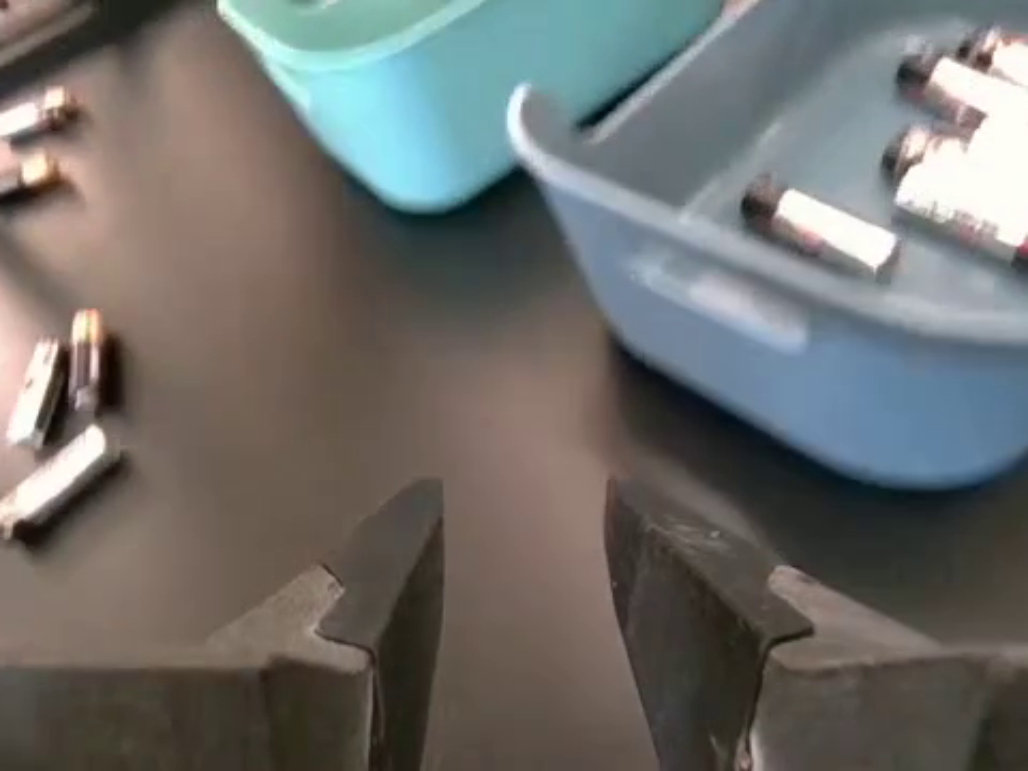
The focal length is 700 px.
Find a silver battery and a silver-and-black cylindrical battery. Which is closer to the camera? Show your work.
Silver battery: pixel (91, 452), depth ≈ 25.6 cm
Silver-and-black cylindrical battery: pixel (827, 234), depth ≈ 22.1 cm
Compare the depths: 22.1 < 25.6
Answer: silver-and-black cylindrical battery
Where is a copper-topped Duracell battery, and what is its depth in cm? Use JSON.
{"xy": [86, 330], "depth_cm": 29.9}
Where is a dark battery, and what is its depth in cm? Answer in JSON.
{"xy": [13, 185], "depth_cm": 41.5}
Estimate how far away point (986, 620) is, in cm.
15.4
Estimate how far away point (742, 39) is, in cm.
22.5
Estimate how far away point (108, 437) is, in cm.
27.4
